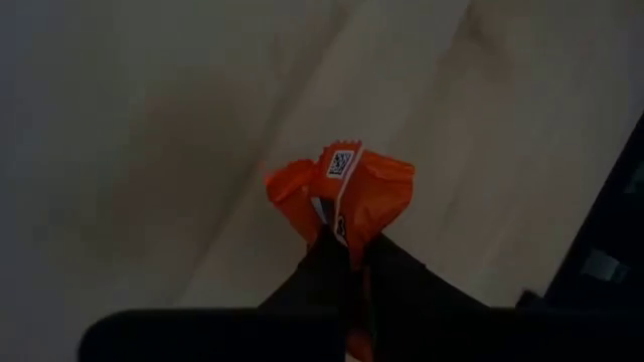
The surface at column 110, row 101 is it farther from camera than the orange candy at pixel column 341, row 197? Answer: Yes.
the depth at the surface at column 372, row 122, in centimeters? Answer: Around 15 cm.
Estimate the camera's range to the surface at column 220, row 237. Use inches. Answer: Around 5 in.
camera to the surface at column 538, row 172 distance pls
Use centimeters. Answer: Around 19 cm.
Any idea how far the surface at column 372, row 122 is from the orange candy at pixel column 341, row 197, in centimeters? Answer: Around 7 cm.
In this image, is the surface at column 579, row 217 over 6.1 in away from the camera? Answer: Yes.
